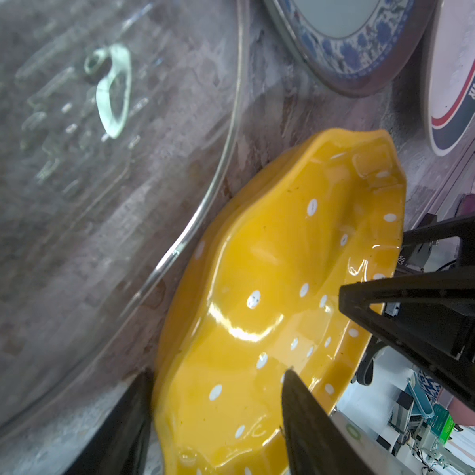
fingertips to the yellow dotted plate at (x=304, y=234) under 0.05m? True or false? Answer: false
